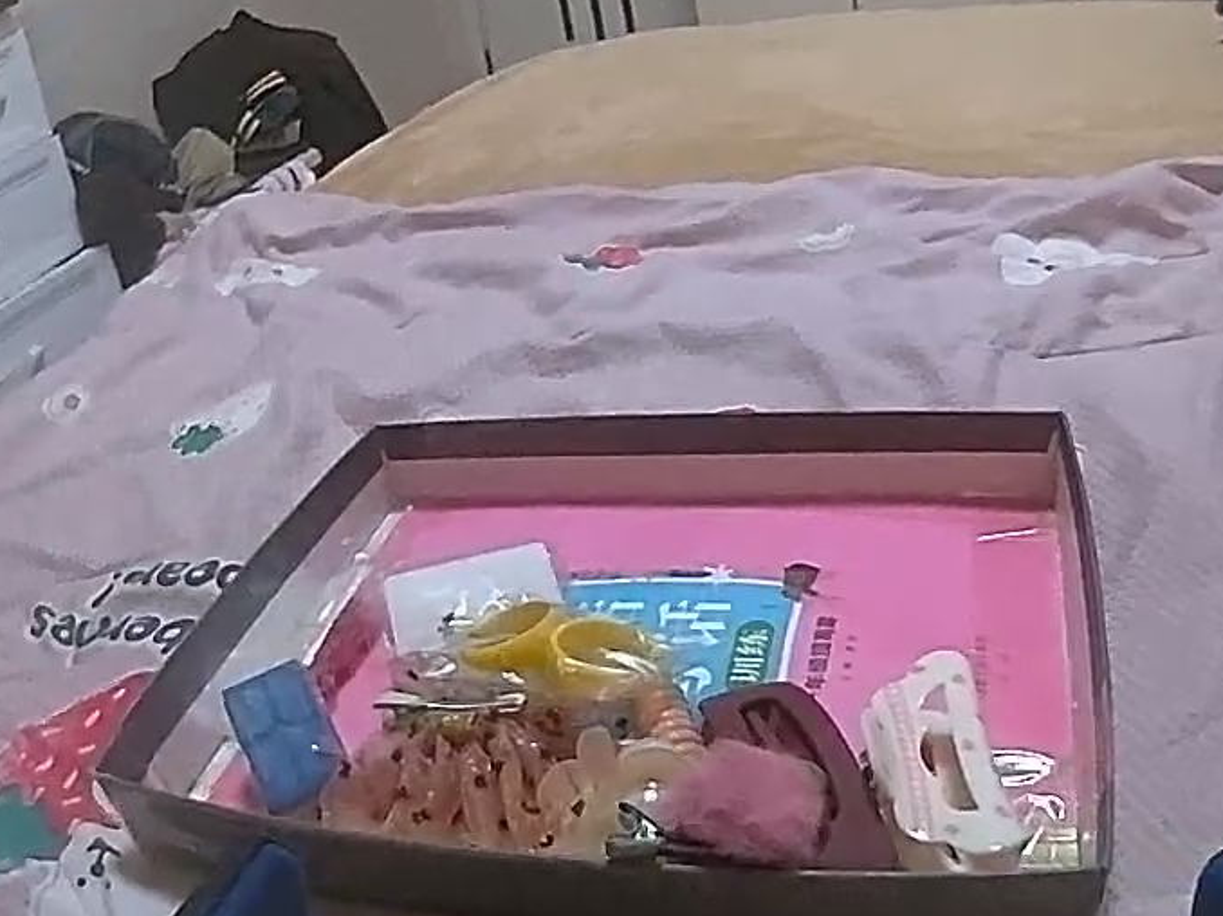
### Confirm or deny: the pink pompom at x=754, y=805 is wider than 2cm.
Yep

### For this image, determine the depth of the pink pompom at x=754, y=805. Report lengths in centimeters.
25.6cm

